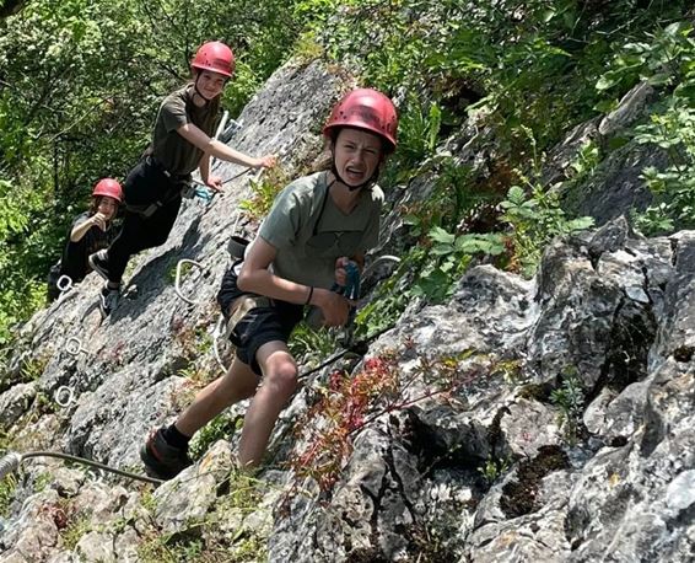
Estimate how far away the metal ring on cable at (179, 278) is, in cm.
890.2
